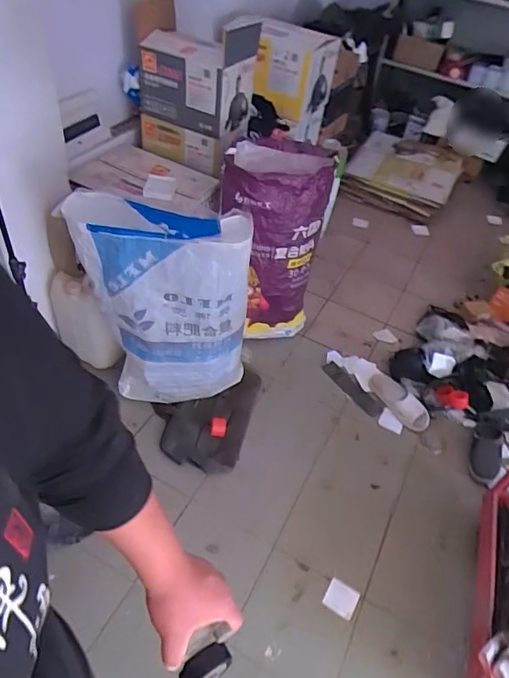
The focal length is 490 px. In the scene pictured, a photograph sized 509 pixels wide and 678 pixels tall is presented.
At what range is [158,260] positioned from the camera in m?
1.292

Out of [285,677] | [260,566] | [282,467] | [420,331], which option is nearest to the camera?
[285,677]

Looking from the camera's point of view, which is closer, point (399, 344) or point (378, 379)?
point (378, 379)

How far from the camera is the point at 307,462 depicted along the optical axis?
67.50 inches

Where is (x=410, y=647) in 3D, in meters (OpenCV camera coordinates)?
(0.436, 0.865, 1.377)

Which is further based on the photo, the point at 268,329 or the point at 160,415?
the point at 268,329

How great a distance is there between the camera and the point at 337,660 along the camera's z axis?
4.431 feet

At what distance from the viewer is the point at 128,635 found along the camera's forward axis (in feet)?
4.383

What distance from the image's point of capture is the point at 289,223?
1.709 m

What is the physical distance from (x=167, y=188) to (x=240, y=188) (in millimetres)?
265

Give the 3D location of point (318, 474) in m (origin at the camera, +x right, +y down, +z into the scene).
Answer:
(0.219, 0.465, 1.689)

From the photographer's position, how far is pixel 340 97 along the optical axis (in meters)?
2.570

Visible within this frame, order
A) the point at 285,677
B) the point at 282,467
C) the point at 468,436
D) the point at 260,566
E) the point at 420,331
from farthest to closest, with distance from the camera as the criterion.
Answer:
1. the point at 420,331
2. the point at 468,436
3. the point at 282,467
4. the point at 260,566
5. the point at 285,677

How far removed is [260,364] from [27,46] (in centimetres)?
126.6

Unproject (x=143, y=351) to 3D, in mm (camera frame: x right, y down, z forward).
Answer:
(-348, 40, 1537)

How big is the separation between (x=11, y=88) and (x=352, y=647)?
1839 millimetres

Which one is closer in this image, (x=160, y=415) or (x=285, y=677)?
(x=285, y=677)

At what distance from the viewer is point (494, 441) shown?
1.859 metres

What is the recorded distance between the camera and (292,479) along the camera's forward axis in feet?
5.491

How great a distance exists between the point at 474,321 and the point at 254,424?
1.226 metres

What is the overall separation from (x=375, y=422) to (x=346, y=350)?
1.253ft

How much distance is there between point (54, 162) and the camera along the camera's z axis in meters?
1.486

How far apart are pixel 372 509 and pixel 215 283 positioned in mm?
923
